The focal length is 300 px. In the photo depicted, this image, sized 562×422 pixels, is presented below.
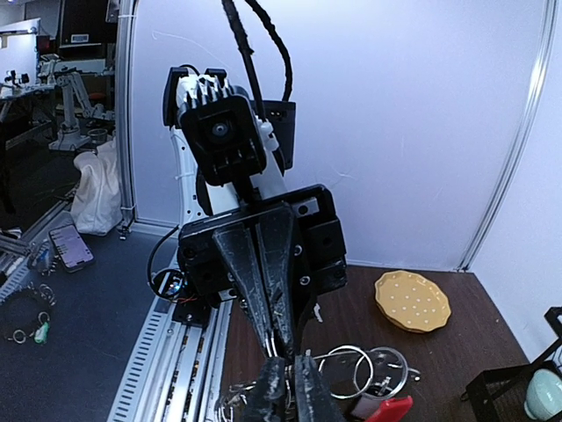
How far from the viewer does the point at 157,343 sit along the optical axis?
17.81 inches

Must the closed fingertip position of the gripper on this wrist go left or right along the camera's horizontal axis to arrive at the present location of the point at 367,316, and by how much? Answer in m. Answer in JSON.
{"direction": "right", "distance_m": 0.175}

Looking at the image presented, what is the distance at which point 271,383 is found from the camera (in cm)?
7.3

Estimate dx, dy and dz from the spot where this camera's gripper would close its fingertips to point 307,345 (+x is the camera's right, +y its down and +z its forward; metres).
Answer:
(0.041, 0.198, 0.421)

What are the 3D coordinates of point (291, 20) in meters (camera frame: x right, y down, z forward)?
(0.015, -0.387, 0.534)

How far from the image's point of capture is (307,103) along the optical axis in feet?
2.058

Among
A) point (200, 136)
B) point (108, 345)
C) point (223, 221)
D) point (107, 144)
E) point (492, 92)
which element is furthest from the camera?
point (107, 144)

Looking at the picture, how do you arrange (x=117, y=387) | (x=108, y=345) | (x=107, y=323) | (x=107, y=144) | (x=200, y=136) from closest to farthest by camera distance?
(x=200, y=136) → (x=117, y=387) → (x=108, y=345) → (x=107, y=323) → (x=107, y=144)

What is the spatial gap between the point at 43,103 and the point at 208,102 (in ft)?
15.287

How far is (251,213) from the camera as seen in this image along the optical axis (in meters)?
0.173

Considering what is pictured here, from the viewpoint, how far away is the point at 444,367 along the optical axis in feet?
1.579

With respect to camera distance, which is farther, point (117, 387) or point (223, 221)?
point (117, 387)

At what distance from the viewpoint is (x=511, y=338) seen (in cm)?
54.5

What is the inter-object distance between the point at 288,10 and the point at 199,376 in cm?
70.1

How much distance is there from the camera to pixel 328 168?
70.1cm

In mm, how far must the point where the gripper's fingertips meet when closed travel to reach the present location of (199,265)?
105

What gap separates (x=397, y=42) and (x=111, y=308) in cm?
80.6

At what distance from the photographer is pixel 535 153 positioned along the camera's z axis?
591mm

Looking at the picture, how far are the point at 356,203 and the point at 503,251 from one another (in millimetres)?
458

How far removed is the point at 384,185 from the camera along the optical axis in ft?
2.361

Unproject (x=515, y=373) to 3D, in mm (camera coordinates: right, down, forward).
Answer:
(471, 337, 417)

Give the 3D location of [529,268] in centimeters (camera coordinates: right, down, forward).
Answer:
(62.5, 15.4, 57.5)

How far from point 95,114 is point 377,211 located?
3.656 ft

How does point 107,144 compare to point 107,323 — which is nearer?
point 107,323

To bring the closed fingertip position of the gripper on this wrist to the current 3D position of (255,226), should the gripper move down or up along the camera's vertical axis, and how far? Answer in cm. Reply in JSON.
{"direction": "up", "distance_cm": 4.5}

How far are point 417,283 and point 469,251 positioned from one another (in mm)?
279
